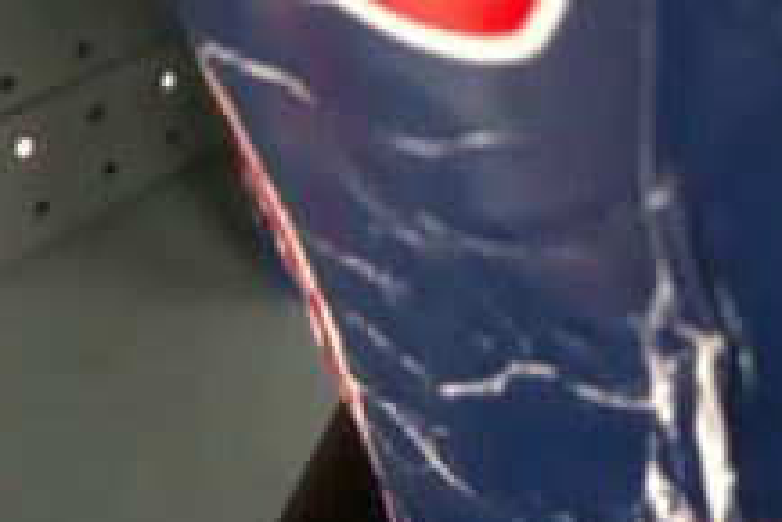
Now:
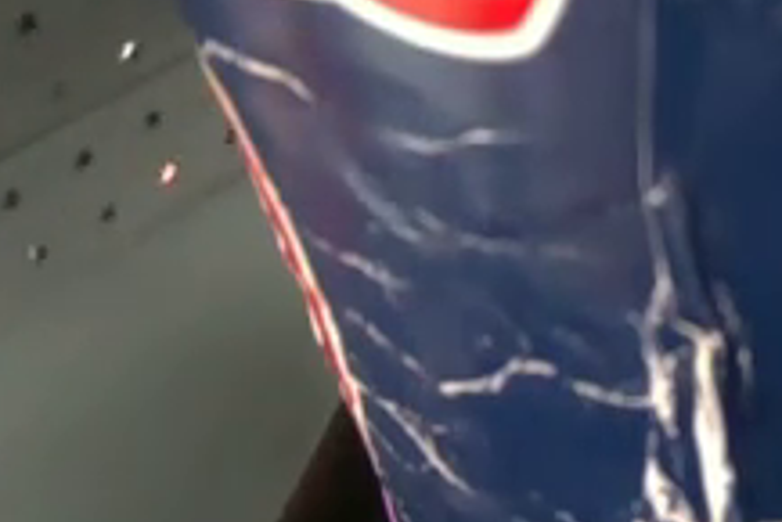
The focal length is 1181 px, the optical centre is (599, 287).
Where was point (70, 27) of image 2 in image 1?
[24, 18]
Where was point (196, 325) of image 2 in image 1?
[131, 327]
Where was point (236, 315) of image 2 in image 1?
[172, 318]
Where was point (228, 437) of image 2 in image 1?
[162, 443]
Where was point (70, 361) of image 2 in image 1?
out of view
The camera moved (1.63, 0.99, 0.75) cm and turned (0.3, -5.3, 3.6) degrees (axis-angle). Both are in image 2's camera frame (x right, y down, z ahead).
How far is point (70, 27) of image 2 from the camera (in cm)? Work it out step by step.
Match in image 1: (24, 18)
Lens distortion: small
Corrected for the turn = (24, 18) rotated by (-0.3, 5.3, -3.6) degrees = (139, 67)
Parallax in x = 139 - 70 = 69 px
Pixels from centre = 139 - 599 = -460 px
Depth = (focal length * move right - pixels from centre * move ahead) / parallax = (1181 * 1.63 - (-460) * 0.75) / 69 = (1925.03 - (-345)) / 69 = 2270.03 / 69 = 32.9 cm
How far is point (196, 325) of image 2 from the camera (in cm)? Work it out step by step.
Match in image 1: (131, 327)
Lens distortion: small
Corrected for the turn = (131, 327) rotated by (-0.3, 5.3, -3.6) degrees = (257, 357)
Parallax in x = 257 - 196 = 61 px
Pixels from centre = 257 - 599 = -342 px
Depth = (focal length * move right - pixels from centre * move ahead) / parallax = (1181 * 1.63 - (-342) * 0.75) / 61 = (1925.03 - (-256.5)) / 61 = 2181.53 / 61 = 35.8 cm
